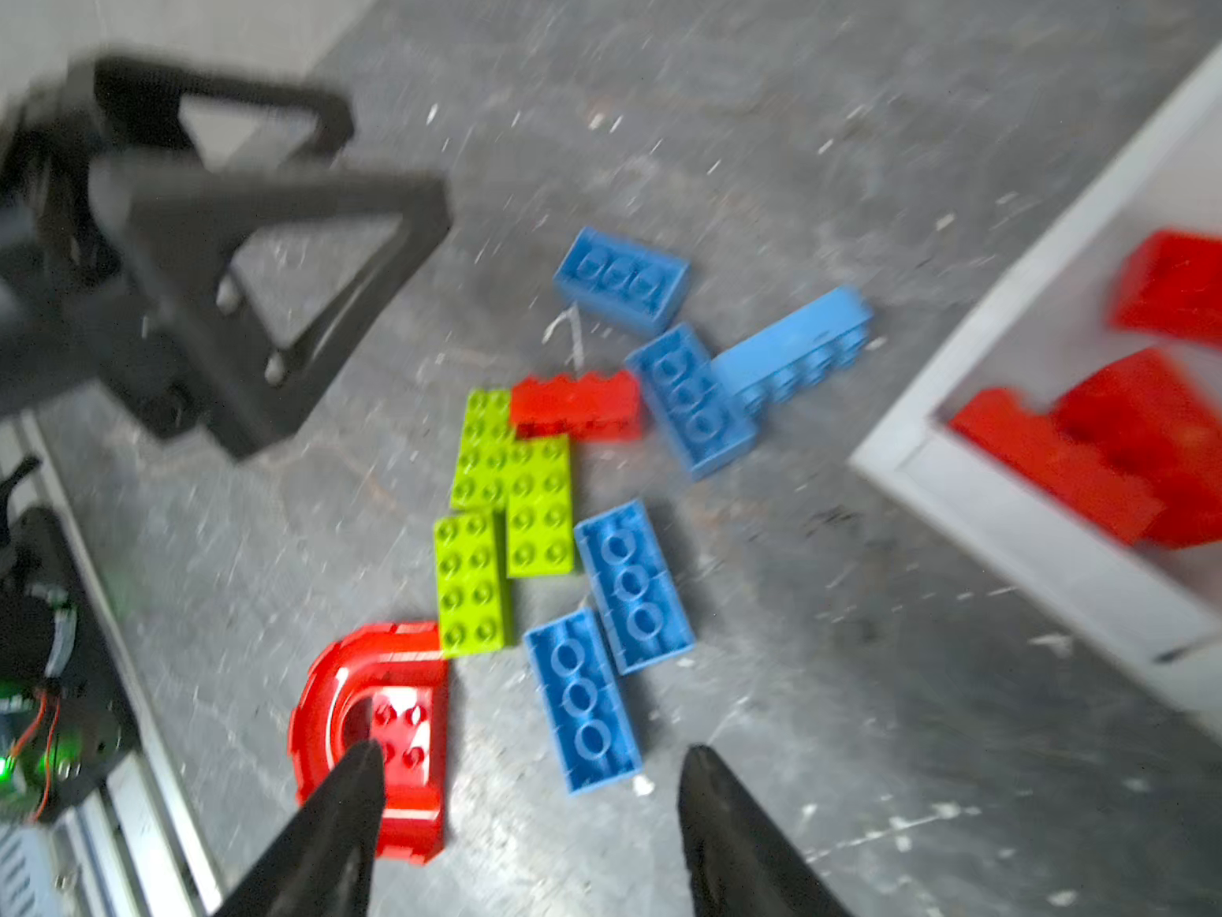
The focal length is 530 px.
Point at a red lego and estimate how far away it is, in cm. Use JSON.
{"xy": [1136, 411], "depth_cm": 18.6}
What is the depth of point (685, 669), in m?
0.239
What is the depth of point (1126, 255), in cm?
22.6
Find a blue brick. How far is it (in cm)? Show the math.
Pixel: (594, 746)
Edges: (546, 712), (617, 689)
Apparent size = √((617 - 546)² + (712 - 689)²) = 75 px
Actual size ≈ 3.2 cm
Depth = focal length × actual size / apparent size = 530 × 3.2 / 75 = 22.6 cm
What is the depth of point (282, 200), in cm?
12.6
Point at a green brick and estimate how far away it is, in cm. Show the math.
Pixel: (468, 572)
Edges: (438, 587), (503, 579)
Apparent size = √((503 - 438)² + (587 - 579)²) = 65 px
Actual size ≈ 3.4 cm
Depth = focal length × actual size / apparent size = 530 × 3.4 / 65 = 27.7 cm
